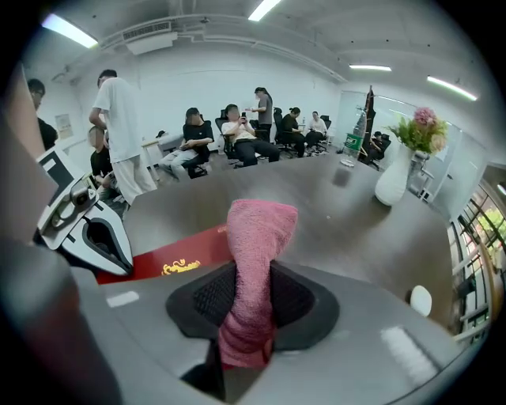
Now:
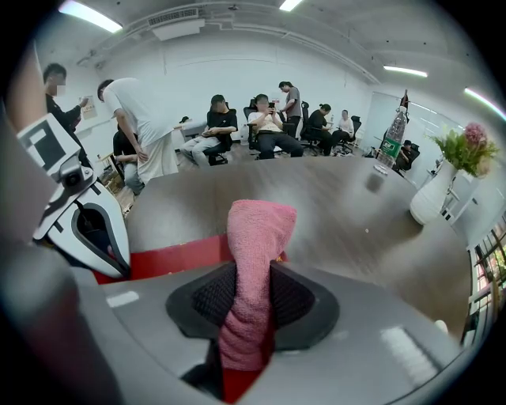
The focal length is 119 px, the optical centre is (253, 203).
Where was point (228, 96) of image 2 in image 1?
[201, 109]
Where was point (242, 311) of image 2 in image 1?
on the gripper
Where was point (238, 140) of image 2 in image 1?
[215, 150]
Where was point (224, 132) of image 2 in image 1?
[200, 144]
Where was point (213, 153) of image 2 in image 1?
[191, 166]
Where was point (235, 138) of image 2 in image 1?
[212, 148]
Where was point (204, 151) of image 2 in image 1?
[183, 164]
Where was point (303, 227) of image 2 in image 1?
hidden
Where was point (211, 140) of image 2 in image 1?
[189, 153]
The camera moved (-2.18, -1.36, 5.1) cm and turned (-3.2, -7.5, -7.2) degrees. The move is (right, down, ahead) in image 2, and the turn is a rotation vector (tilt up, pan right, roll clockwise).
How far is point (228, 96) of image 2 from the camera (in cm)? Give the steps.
Match in image 1: (201, 109)
Lens distortion: too large to triangulate
Depth by eye ~ 209.0 cm
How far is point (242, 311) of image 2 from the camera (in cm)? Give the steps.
Match in image 1: it moves with the camera, so can't triangulate
Depth by eye ~ 8.7 cm
